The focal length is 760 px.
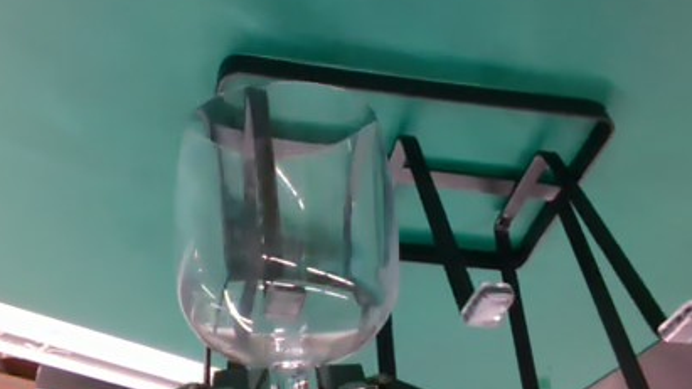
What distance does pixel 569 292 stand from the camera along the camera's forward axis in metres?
0.52

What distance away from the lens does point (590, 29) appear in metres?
0.36

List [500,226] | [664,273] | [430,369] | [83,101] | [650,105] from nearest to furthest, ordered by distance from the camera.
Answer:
[83,101]
[650,105]
[500,226]
[664,273]
[430,369]

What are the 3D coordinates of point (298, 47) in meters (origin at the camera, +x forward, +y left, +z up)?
(0.351, 0.022, 0.068)

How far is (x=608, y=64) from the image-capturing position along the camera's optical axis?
376mm

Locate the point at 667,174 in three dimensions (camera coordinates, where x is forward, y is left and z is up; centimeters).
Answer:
(43.7, -17.9, 1.1)

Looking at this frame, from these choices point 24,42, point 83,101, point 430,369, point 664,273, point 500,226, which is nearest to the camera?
point 24,42

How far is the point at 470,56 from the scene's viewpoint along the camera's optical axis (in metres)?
0.36

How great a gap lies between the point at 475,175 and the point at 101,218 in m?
0.21

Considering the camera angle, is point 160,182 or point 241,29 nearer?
point 241,29

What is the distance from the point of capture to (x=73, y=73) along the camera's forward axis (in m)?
0.35

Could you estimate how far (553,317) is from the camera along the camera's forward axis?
54.1cm

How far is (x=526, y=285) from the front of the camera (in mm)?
507

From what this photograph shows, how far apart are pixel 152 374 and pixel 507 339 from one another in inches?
10.33

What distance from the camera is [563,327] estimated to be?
551 mm

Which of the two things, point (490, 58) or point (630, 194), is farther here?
point (630, 194)

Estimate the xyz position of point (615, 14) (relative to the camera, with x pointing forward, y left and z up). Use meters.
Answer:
(0.355, -0.122, 0.082)

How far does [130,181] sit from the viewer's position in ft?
1.34

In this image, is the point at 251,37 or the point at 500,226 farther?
the point at 500,226

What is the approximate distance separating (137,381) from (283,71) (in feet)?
1.06

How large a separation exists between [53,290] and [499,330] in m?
0.30

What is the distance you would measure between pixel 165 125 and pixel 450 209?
165 millimetres

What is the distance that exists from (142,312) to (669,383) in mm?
410
